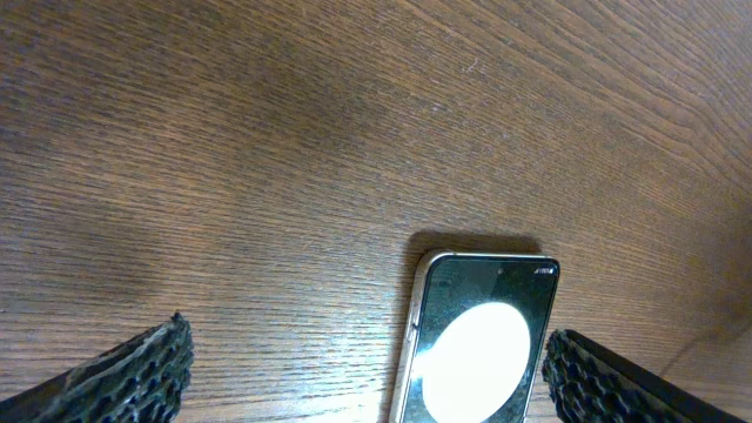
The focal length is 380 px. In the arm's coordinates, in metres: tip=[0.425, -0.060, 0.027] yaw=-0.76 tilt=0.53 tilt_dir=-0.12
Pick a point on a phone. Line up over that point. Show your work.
Phone: pixel (482, 301)
Going straight down, the gripper lands at: (322, 292)
Gap right in the image ≈ 0.066 m
Gap up in the image ≈ -0.011 m
Image right, in the arm's axes = (cos(yaw), sin(yaw)) = (cos(-0.76), sin(-0.76)) = (0.725, -0.689)
Image up, in the arm's axes = (-sin(yaw), cos(yaw)) = (0.689, 0.725)
Move = gap right · image right + gap up · image up = 0.066 · (0.725, -0.689) + (-0.011) · (0.689, 0.725) = (0.040, -0.053) m
New position = tip + move = (0.425, -0.060) + (0.040, -0.053) = (0.465, -0.113) m
Length of the move = √(0.040² + (-0.053)²) = 0.066 m
Lined up before moving (within 0.02 m)? 0.066 ≥ 0.02, so no
